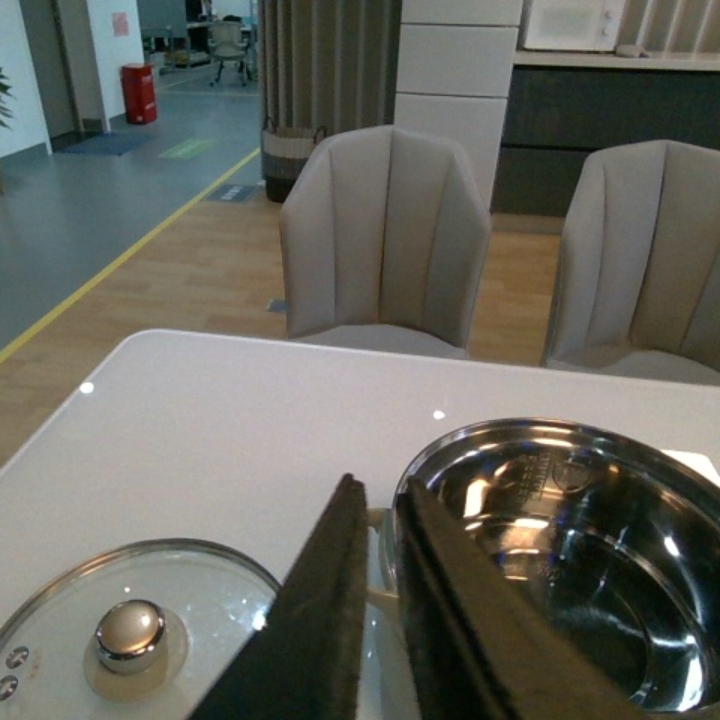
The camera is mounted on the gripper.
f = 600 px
what's the in-plane offset to the pot located at (645, 563) from the tool tip's line
Use m.
0.219 right and 0.258 down
how much do i slide the jaws over and up or down so they're lined up on the shiny beige knob
Use m.
0.133 left and 0.273 down
how far do the fingers have to go forward to get to the shiny beige knob
Use m. Leave out the unit.
0.170
What's the distance from my viewpoint to the pot located at (645, 563), in m? Leave out the unit.
0.419
